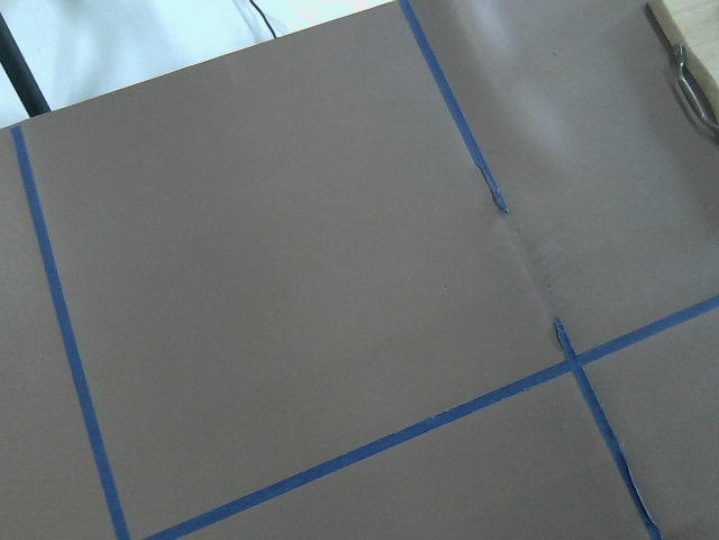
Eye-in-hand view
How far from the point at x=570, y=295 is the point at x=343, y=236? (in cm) approx. 20.7 cm
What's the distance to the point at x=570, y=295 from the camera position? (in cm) approx. 46.2 cm
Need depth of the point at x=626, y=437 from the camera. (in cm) approx. 43.7 cm
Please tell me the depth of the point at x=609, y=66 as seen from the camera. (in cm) approx. 51.4 cm
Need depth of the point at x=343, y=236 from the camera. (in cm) approx. 46.6 cm
